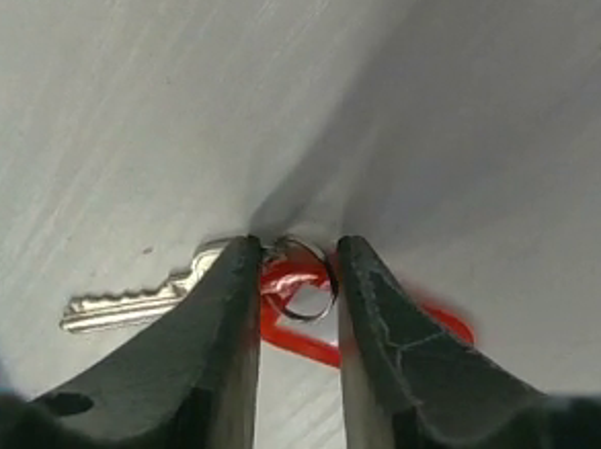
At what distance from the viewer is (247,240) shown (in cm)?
14.4

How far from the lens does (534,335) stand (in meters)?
0.165

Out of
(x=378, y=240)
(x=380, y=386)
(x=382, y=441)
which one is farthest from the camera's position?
(x=378, y=240)

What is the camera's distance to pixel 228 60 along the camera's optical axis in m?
0.131

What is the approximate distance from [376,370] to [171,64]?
6.8 centimetres

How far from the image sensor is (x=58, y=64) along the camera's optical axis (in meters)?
0.134

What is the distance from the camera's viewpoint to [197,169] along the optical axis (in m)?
0.145

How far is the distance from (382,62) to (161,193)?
49 mm

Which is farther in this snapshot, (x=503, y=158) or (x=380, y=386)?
(x=503, y=158)

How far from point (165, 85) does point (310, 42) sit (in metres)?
0.026

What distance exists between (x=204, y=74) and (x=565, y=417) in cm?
10.7

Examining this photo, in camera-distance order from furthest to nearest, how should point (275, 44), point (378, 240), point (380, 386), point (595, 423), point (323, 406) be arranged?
point (323, 406)
point (378, 240)
point (275, 44)
point (380, 386)
point (595, 423)

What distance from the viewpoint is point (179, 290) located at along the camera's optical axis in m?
0.163

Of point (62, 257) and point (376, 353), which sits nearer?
point (376, 353)

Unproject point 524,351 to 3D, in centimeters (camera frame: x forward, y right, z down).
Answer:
(16.8, 4.6, 2.6)

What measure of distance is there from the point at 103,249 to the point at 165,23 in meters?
0.051

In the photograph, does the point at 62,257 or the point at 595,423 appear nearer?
the point at 595,423

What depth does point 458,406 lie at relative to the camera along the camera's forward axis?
2.94 inches

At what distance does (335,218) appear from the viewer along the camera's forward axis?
0.150 meters

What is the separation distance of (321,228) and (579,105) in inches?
2.02

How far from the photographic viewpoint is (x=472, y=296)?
6.28 inches

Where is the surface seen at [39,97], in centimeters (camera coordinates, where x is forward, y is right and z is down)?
(13.8, -4.5, -2.2)

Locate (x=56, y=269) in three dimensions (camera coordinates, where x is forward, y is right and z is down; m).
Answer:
(0.163, -0.049, 0.009)
